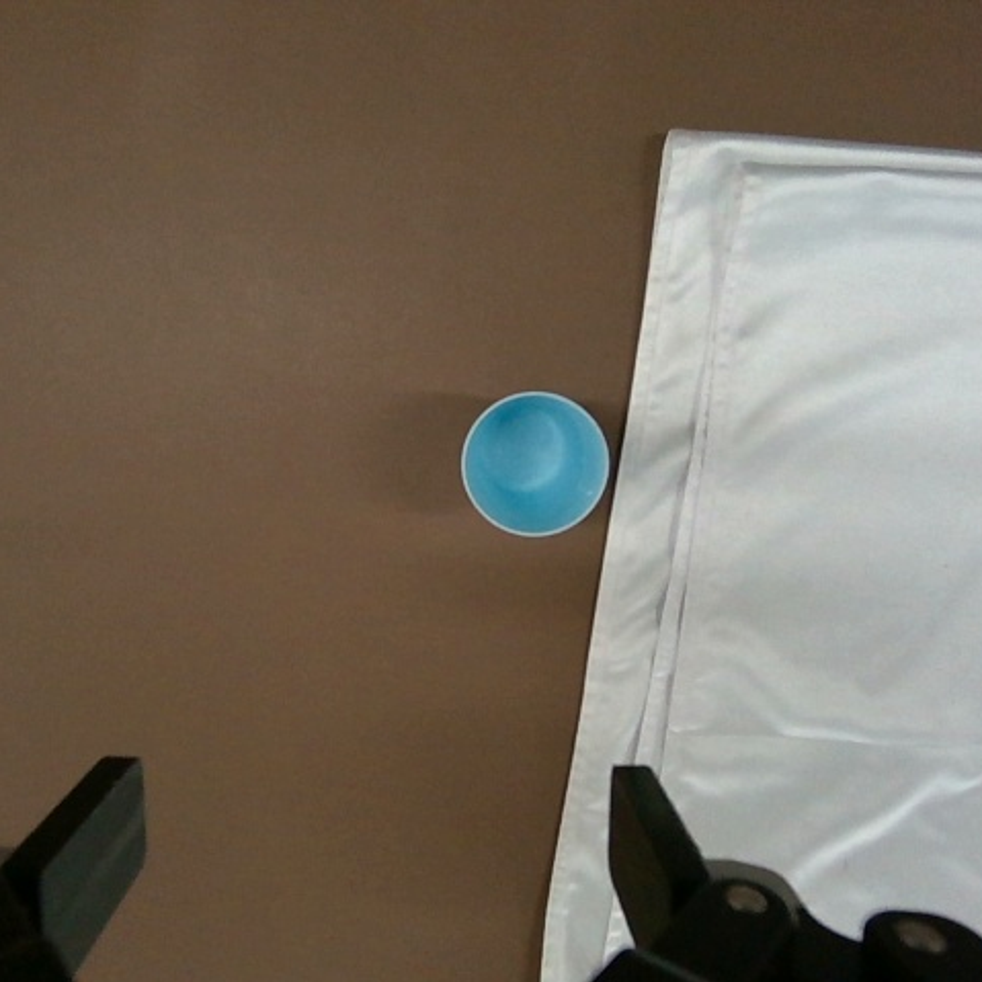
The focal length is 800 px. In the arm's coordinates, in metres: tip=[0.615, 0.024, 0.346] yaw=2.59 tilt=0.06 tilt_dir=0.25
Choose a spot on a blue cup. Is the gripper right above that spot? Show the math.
Blue cup: pixel (534, 452)
Where the gripper would land: (434, 528)
Gap right in the picture ~ 0.063 m
Gap up in the picture ~ 0.049 m
Picture right, in the arm's axes = (cos(yaw), sin(yaw)) = (cos(2.59), sin(2.59)) = (-0.852, 0.524)
Picture up, in the arm's axes = (-sin(yaw), cos(yaw)) = (-0.524, -0.852)
Move = gap right * picture right + gap up * picture up = 0.063 * (-0.852, 0.524) + 0.049 * (-0.524, -0.852) = (-0.079, -0.009) m
Target = tip + move = (0.615, 0.024) + (-0.079, -0.009) = (0.536, 0.015) m
Length of the move = sqrt((-0.079)**2 + (-0.009)**2) = 0.080 m
Lined up (within 0.02 m)? 0.080 >= 0.02, so no
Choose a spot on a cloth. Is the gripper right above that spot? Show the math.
Cloth: pixel (835, 640)
Where the gripper would land: (434, 528)
Gap right in the picture ~ 0.257 m
Gap up in the picture ~ -0.076 m
Picture right, in the arm's axes = (cos(yaw), sin(yaw)) = (cos(2.59), sin(2.59)) = (-0.852, 0.524)
Picture up, in the arm's axes = (-sin(yaw), cos(yaw)) = (-0.524, -0.852)
Move = gap right * picture right + gap up * picture up = 0.257 * (-0.852, 0.524) + (-0.076) * (-0.524, -0.852) = (-0.179, 0.199) m
Target = tip + move = (0.615, 0.024) + (-0.179, 0.199) = (0.436, 0.223) m
Length of the move = sqrt((-0.179)**2 + 0.199**2) = 0.268 m
Lined up (within 0.02 m)? 0.268 >= 0.02, so no
